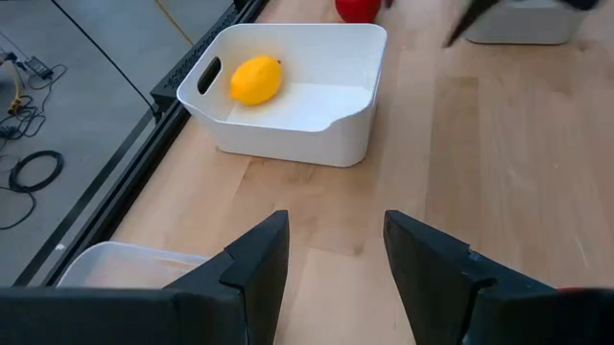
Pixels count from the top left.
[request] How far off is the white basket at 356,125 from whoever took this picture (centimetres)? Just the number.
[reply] 27.1
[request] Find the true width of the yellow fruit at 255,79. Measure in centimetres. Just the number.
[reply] 6.4
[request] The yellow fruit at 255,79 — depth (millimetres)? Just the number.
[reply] 361
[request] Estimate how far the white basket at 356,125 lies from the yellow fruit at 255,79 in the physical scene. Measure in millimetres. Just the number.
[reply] 153
